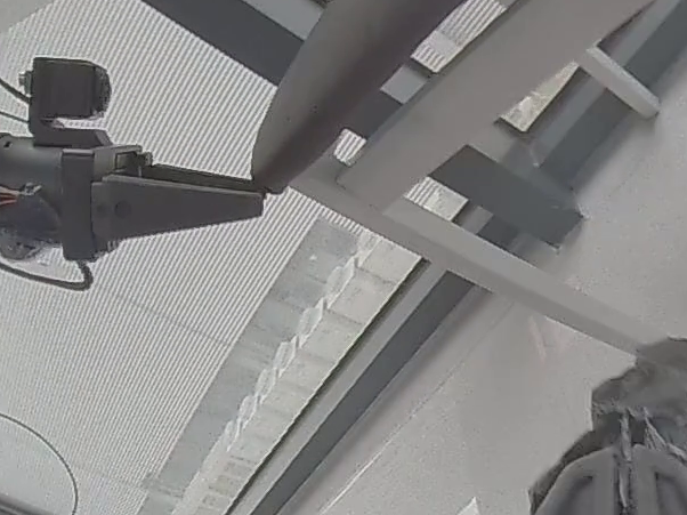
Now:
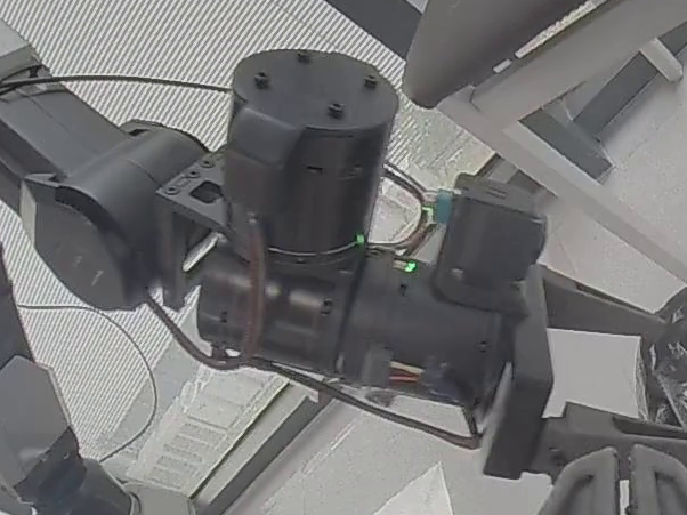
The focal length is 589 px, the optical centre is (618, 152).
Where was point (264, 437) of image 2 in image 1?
[250, 508]
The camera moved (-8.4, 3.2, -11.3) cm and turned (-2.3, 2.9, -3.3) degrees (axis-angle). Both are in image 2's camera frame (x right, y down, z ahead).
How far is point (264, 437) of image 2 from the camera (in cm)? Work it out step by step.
Match in image 1: (250, 508)
Lens distortion: too large to triangulate
Depth: about 107.5 cm
